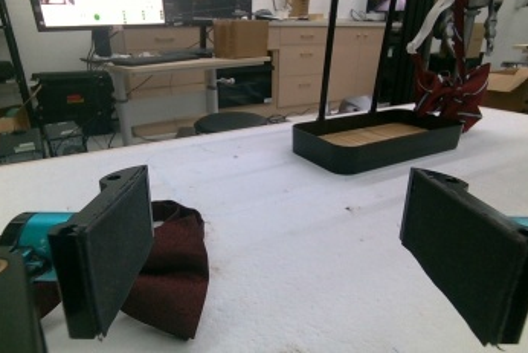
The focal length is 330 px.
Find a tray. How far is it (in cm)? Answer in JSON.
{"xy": [414, 138], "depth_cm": 35.5}
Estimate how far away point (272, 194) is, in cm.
29.4
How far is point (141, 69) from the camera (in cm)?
132.6
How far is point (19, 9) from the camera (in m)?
2.37
